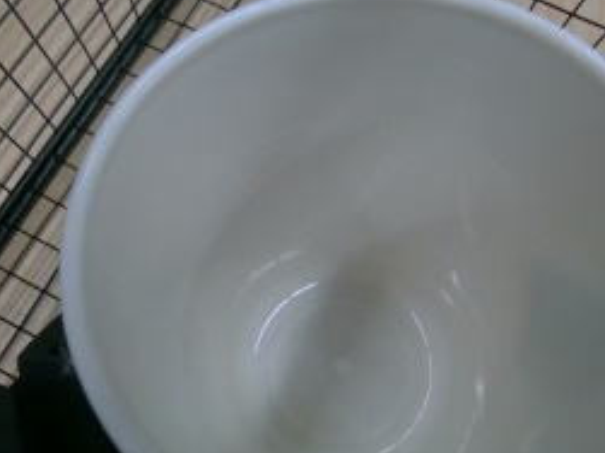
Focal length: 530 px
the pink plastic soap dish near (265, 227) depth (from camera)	Pink plastic soap dish not visible.
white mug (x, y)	(394, 261)
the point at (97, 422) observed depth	7.4 cm.
